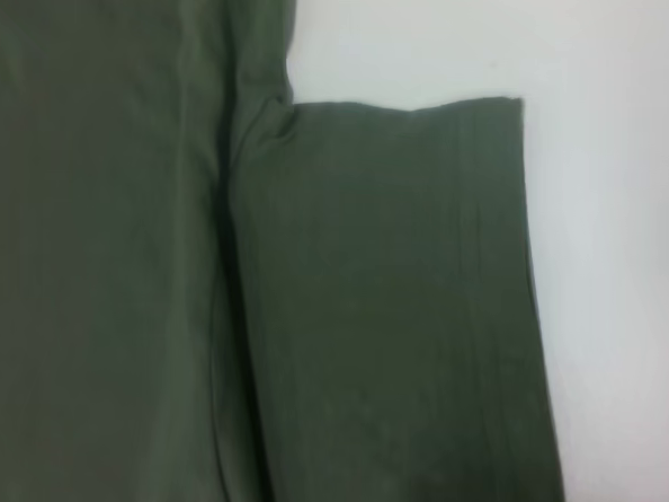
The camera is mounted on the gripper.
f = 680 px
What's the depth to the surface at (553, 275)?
8.0 inches

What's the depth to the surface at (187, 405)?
8.7 inches

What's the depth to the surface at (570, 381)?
7.7 inches

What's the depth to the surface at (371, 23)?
9.5 inches

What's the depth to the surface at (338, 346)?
8.7 inches

